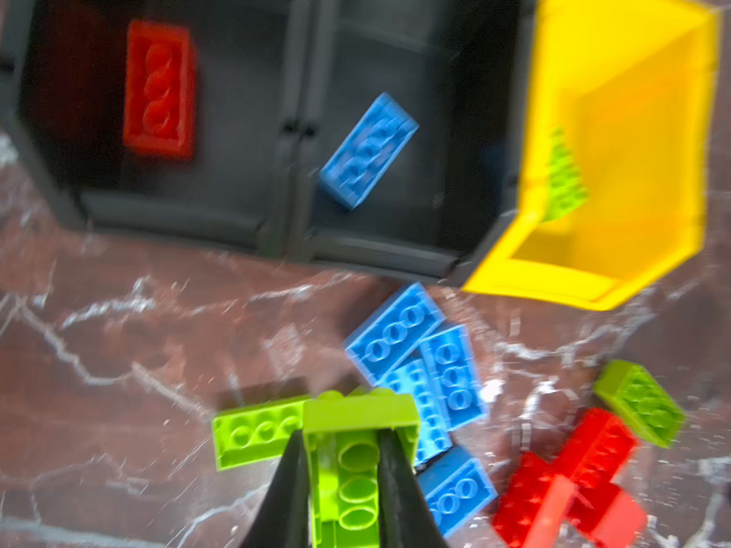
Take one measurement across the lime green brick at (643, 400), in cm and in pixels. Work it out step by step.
Real span ~ 4.0 cm
Edge pixels: (624, 420), (659, 385)
Span in pixels = sqrt((659 - 624)**2 + (420 - 385)**2) = 49 px
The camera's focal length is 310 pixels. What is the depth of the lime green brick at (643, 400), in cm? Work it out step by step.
Depth = focal length * real span / span in pixels = 310 * 4.0 / 49 = 25.3 cm
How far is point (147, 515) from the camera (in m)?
0.201
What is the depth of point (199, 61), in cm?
20.7
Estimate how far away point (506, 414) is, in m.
0.250
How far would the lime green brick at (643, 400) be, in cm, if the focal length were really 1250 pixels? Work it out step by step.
Depth = focal length * real span / span in pixels = 1250 * 4.0 / 49 = 102.0 cm
